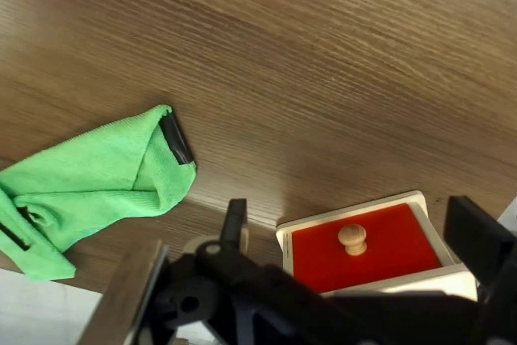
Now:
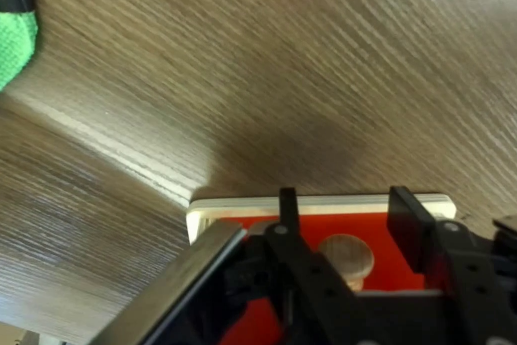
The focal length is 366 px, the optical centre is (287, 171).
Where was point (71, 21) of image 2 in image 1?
[207, 158]
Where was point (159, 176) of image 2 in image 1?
[258, 217]
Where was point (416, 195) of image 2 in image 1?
[398, 195]
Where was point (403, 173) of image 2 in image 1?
[387, 185]
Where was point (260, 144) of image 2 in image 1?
[303, 189]
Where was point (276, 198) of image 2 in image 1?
[320, 215]
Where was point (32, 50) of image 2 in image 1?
[195, 175]
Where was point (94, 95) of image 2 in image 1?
[221, 186]
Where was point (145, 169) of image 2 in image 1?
[250, 215]
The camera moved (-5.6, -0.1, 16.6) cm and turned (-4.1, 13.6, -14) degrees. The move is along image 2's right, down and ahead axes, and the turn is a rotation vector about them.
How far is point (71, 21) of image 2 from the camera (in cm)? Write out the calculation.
Same point in image 1: (207, 158)
Lens distortion: small
With the camera's turn undone = (207, 158) rotated by (4.1, -13.6, 14) degrees = (119, 98)
Disparity in y = 98 − 21 = 77 px
Pixels from centre = 98 − 171 = -73 px
Depth = (focal length × move down − pixels from centre × move ahead) / disparity = (366 × (-0.1) − (-73) × 16.6) / 77 = (-36.6 − (-1211.8)) / 77 = 1175.2 / 77 = 15.3 cm
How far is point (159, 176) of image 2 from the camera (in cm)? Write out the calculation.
Same point in image 1: (258, 217)
Lens distortion: small
With the camera's turn undone = (258, 217) rotated by (4.1, -13.6, 14) degrees = (161, 173)
Disparity in y = 173 − 176 = -3 px, too small to triangulate
Estimated depth ≈ 19.7 cm
